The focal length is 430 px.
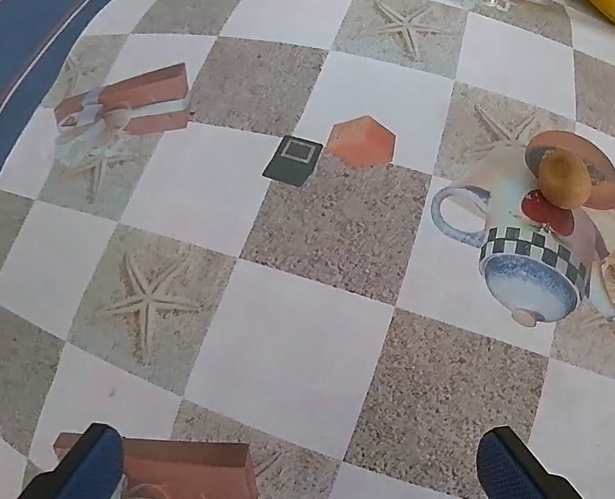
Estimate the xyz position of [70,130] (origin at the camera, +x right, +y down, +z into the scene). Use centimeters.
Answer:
(-13.9, -7.5, 22.0)

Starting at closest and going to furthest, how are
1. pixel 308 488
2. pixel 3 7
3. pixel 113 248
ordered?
pixel 308 488 → pixel 113 248 → pixel 3 7

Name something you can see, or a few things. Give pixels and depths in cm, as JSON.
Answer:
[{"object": "small brown fruit", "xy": [563, 178], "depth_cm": 15.2}]

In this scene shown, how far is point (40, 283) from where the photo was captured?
7.24 inches

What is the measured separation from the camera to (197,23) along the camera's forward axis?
0.761ft

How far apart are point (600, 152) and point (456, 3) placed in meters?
0.122

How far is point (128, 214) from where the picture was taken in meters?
0.191

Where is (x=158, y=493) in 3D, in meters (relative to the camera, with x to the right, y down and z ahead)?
(-0.059, 0.095, 0.140)

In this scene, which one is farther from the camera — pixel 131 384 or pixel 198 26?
pixel 198 26

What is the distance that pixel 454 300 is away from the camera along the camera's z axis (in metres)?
0.158

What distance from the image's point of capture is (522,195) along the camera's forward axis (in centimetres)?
17.1

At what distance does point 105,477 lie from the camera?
85 mm

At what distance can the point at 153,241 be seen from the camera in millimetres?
183

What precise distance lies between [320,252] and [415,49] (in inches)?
4.97

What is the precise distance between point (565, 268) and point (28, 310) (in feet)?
0.820

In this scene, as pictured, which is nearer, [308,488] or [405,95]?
[308,488]

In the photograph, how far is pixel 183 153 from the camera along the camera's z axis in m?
0.199

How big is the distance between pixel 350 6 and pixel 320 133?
9.7cm
